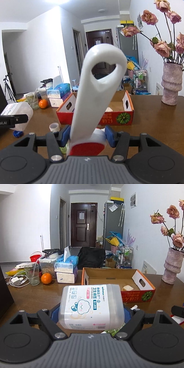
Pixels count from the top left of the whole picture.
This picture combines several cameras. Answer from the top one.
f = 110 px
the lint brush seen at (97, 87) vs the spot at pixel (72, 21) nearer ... the lint brush seen at (97, 87)
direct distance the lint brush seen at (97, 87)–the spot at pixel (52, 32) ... 3.22 m
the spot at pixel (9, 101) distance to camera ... 2.11 m
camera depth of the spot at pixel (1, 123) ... 0.11 m
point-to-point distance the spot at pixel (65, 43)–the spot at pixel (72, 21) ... 1.26 m
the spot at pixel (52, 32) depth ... 2.54 m
